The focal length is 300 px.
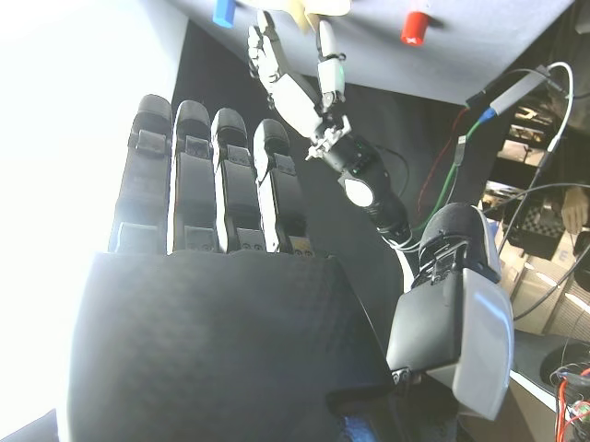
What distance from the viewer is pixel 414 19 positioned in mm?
385

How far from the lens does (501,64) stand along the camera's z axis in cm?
46.7

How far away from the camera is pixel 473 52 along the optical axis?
45.1 centimetres

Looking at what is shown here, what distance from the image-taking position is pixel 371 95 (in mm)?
758

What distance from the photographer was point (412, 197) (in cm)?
76.4

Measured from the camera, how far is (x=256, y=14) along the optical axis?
46.3cm

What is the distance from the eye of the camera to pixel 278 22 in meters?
0.491

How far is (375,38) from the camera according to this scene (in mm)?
483
